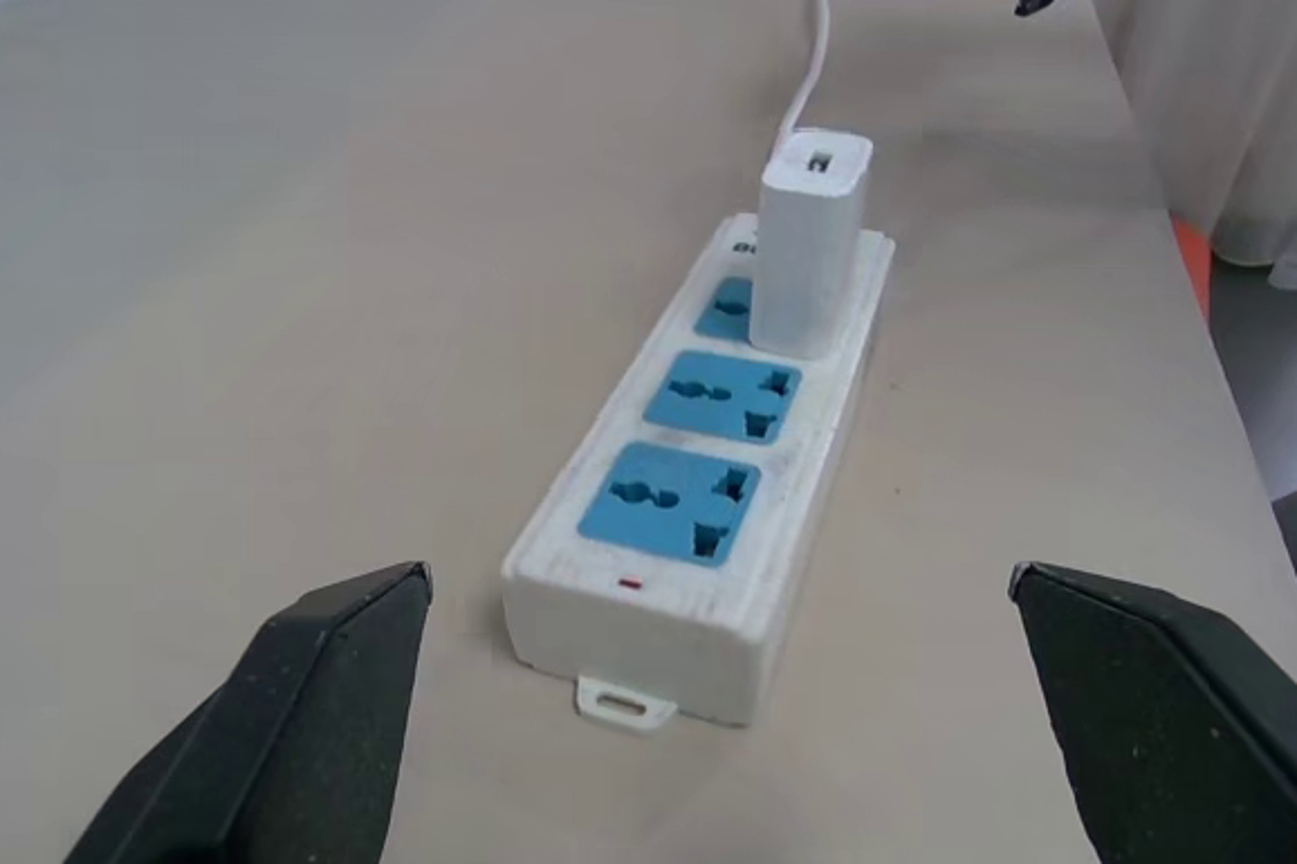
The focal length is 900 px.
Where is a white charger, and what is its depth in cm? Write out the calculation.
Position in the image: (817, 171)
Endpoints: (788, 356), (823, 131)
Apparent span = √((823 - 788)² + (356 - 131)²) = 228 px
True span ≈ 5.6 cm
Depth = focal length · true span / apparent span = 900 · 5.6 / 228 = 22.1 cm
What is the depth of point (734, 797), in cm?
18.2
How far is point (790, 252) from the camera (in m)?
0.22
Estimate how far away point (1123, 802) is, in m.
0.08
